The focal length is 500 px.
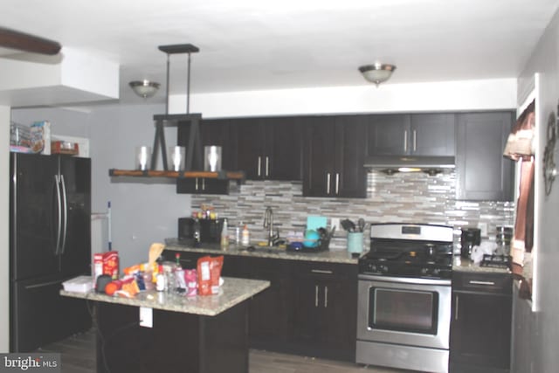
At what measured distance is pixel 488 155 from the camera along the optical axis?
4180 millimetres

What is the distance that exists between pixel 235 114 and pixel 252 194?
0.90 metres

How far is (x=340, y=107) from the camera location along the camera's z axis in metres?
4.42

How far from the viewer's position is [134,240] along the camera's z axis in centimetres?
574

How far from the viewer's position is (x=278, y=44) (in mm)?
3143

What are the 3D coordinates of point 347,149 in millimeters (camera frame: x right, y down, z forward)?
(621, -337, 4547)

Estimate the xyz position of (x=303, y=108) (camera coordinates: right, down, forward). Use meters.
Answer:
(0.22, -0.71, 4.53)

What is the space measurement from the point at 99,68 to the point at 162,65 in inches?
17.7

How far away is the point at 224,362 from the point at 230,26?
2.03 meters

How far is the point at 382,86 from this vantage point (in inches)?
170

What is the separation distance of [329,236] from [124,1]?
301 cm

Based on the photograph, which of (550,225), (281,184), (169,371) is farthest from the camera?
(281,184)

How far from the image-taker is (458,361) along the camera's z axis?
393cm

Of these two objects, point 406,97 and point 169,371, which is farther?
point 406,97

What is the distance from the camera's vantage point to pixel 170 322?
299cm

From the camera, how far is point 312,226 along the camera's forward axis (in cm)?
491

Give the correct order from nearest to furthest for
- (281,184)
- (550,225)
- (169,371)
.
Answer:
(550,225) → (169,371) → (281,184)

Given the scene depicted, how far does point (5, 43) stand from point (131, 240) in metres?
3.77

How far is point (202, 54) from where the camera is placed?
134 inches

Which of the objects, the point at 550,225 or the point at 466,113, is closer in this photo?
the point at 550,225

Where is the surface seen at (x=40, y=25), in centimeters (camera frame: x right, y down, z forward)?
(-135, -91, 280)

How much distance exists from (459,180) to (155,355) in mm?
2810
